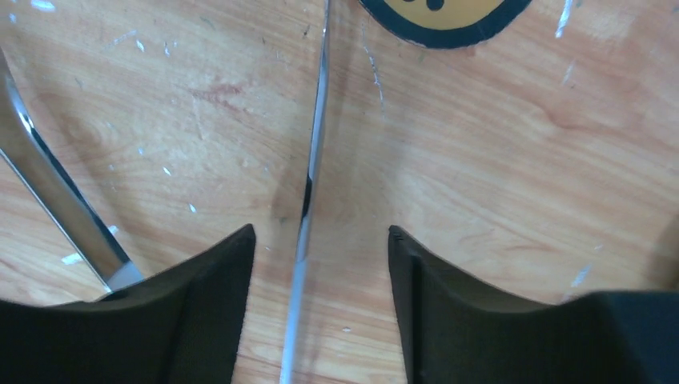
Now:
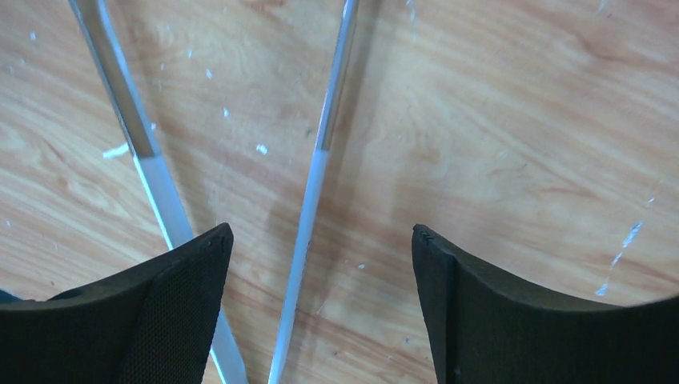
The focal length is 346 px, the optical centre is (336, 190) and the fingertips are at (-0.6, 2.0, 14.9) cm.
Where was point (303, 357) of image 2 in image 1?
out of view
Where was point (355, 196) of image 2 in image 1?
[337, 273]
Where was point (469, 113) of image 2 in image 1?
[440, 188]
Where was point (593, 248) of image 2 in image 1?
[548, 291]
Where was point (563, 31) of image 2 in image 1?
[530, 104]
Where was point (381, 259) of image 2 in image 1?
[363, 321]
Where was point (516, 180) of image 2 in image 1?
[484, 243]
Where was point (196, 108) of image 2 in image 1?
[159, 207]
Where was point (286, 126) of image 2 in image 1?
[259, 216]
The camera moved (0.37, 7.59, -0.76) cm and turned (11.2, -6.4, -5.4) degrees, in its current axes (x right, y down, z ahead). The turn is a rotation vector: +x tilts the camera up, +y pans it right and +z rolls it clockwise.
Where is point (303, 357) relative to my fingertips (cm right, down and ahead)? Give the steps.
Same point in image 1: out of view, so can't triangulate
Depth ≈ 18.8 cm
Right of the camera = (x − centre x) × depth ÷ focal length = (303 − 336) × 18.8 ÷ 346 = -1.8 cm
Down from the camera = (y − centre y) × depth ÷ focal length = (357 − 190) × 18.8 ÷ 346 = 9.1 cm
From the fingertips = (right, down, depth) − fingertips = (-1.8, 9.1, 18.8) − (-0.6, 2.0, 14.9) = (-1.2, 7.1, 3.9) cm
Between the fingers? no
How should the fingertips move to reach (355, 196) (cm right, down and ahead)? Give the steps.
Same point in image 1: (337, 273)
Lens distortion: small
With the camera's turn undone = (337, 273) rotated by (-11.2, 6.4, 5.4) degrees = (366, 351)
Disparity in y = 351 − 196 = 155 px
Pixels from centre = 351 − 190 = 161 px
Depth = (focal length × move down − pixels from centre × move ahead) ÷ disparity = (346 × 7.59 − 161 × (-0.76)) ÷ 155 = (2626.14 − (-122.36)) ÷ 155 = 2748.5 ÷ 155 = 17.7 cm
Right of the camera = (x − centre x) × depth ÷ focal length = (355 − 336) × 17.7 ÷ 346 = 1.0 cm
Down from the camera = (y − centre y) × depth ÷ focal length = (196 − 190) × 17.7 ÷ 346 = 0.3 cm
From the fingertips = (right, down, depth) − fingertips = (1.0, 0.3, 17.7) − (-0.6, 2.0, 14.9) = (1.6, -1.7, 2.8) cm
Between the fingers? no
